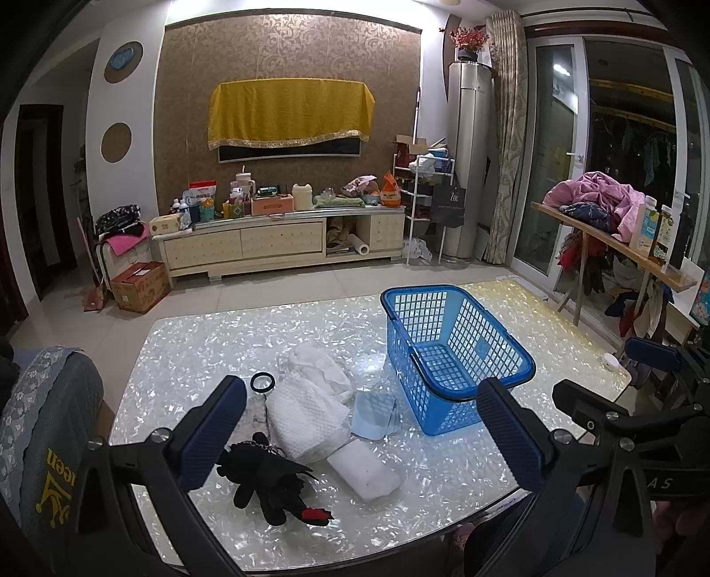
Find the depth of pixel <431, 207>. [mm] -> approximately 1843 mm
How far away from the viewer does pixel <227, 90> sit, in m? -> approximately 1.300 m
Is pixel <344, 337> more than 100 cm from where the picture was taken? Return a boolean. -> false
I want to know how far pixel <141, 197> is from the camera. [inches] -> approximately 57.5 in
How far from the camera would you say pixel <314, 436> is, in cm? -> approximately 33.7 cm
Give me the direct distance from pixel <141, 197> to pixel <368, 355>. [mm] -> approximately 2091 mm
